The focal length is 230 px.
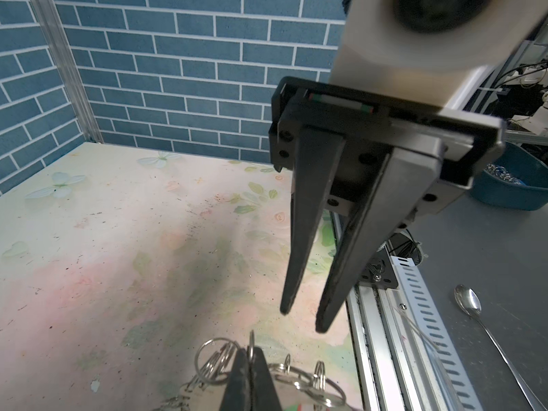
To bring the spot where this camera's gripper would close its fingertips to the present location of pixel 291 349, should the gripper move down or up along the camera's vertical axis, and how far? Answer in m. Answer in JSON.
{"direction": "down", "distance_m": 0.120}

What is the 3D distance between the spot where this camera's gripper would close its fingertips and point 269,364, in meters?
0.227

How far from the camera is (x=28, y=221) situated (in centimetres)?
39.2

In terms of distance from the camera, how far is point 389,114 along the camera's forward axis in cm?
11.5

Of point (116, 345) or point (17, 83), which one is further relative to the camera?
point (17, 83)

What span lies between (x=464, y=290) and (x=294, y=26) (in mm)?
573

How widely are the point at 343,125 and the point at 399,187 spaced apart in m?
0.035

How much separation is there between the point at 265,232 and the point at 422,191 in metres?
0.366

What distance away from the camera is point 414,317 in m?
0.363

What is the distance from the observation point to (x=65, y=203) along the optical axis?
442 millimetres

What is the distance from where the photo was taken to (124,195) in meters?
0.484

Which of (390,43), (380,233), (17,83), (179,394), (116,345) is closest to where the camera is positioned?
(390,43)

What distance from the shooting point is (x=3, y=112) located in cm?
45.6

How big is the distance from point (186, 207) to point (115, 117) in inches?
17.12

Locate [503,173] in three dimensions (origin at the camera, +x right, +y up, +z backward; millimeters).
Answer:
(616, 77, -716)

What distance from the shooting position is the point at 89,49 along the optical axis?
0.577m

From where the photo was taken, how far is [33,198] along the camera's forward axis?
1.443 ft

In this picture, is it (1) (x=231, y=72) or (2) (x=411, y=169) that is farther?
(1) (x=231, y=72)

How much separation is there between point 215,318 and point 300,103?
0.291 m

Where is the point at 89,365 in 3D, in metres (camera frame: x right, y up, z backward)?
(-0.224, -0.181, -0.242)

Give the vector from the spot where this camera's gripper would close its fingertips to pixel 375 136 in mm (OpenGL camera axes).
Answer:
(55, 86, -19)

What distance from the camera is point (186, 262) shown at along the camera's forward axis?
376mm

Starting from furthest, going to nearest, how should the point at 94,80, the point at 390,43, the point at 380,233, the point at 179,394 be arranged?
1. the point at 94,80
2. the point at 179,394
3. the point at 380,233
4. the point at 390,43

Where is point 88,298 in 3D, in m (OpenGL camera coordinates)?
(-0.275, -0.128, -0.302)

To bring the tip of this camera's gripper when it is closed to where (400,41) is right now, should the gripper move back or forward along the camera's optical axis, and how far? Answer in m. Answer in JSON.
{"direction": "back", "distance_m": 0.018}

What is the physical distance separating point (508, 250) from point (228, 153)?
0.680 metres
